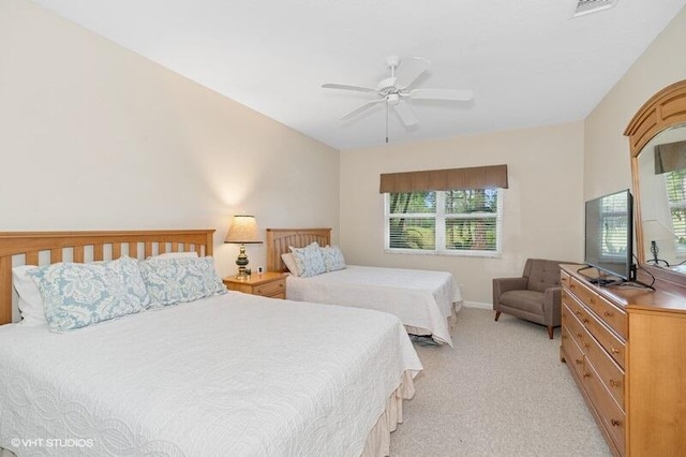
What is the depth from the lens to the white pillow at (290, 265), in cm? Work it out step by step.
Edge pixels: (286, 252), (294, 275)
Real size across the line of sight ≈ 30.8 cm
Size in the image = √((294 − 286)² + (275 − 252)²) = 24 px
Focal length ≈ 320 px
Depth = focal length × real size / size in the image = 320 × 30.8 / 24 = 410.7 cm
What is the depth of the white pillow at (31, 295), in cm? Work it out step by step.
Edge pixels: (23, 264), (32, 326)
Real size across the line of sight ≈ 36.5 cm
Size in the image = √((32 − 23)² + (326 − 264)²) = 63 px
Depth = focal length × real size / size in the image = 320 × 36.5 / 63 = 185.4 cm
